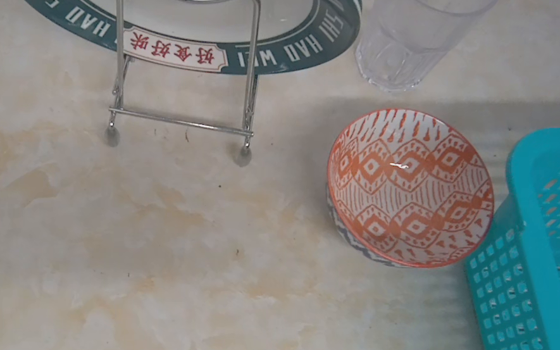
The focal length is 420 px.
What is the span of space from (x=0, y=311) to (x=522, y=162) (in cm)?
35.0

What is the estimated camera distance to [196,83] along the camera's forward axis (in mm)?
388

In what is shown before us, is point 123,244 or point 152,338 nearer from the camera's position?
point 152,338

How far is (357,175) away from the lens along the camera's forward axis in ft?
1.204

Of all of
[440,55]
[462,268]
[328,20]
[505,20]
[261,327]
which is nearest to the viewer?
[328,20]

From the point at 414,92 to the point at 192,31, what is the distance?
21.8cm

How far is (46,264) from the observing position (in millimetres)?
286

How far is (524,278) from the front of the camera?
28.6cm

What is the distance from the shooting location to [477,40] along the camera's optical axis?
0.487 m

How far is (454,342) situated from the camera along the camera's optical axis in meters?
0.341

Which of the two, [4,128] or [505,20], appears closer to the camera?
[4,128]

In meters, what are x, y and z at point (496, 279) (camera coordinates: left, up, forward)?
(-0.138, -0.068, 0.318)

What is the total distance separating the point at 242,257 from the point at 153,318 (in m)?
0.082

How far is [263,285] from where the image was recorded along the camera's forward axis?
32.2 centimetres

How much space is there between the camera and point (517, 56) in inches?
19.16

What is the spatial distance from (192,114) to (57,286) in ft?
0.581

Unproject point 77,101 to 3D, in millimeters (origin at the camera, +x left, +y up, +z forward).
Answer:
(177, 61, 353)
